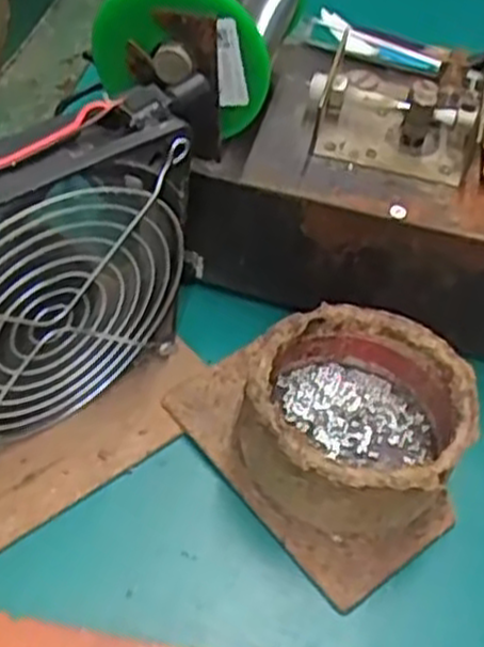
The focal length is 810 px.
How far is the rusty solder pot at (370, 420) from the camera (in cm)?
31.3
